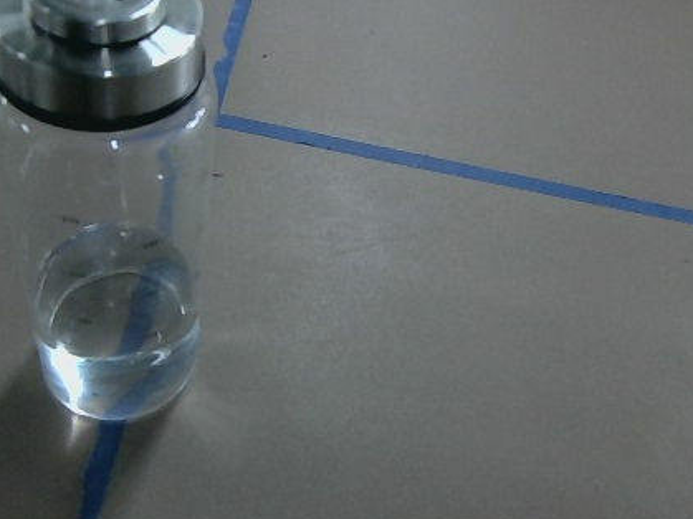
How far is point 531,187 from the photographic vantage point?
0.413 m

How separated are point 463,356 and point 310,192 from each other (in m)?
0.110

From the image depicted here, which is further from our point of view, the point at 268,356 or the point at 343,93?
the point at 343,93

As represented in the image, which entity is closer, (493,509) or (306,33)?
(493,509)

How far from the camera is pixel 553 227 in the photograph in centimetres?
40.0

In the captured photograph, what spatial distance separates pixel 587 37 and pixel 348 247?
0.257 m

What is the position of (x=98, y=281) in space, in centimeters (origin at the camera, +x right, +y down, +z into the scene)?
(-7.8, 0.7, 24.1)

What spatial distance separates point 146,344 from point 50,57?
0.122 metres

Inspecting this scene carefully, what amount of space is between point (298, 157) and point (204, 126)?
0.563 feet

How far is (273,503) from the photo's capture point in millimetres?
290

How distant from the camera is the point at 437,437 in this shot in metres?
0.319

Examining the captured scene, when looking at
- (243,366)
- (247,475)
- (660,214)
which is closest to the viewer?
(247,475)

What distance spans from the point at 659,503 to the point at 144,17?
0.277 meters

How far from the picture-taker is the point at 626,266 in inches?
15.54

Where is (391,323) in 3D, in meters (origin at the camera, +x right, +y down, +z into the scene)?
(0.020, 0.028, 0.346)

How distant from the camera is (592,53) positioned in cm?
49.6

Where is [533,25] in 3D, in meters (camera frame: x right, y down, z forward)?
(0.124, -0.155, 0.501)

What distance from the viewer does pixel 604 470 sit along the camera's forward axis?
32.6 cm

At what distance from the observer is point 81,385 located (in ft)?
0.920

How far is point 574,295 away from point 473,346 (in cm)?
6.5

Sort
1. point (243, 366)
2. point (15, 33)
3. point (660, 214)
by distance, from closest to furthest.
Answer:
1. point (15, 33)
2. point (243, 366)
3. point (660, 214)

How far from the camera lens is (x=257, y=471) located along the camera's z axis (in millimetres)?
295

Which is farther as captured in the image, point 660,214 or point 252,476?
point 660,214
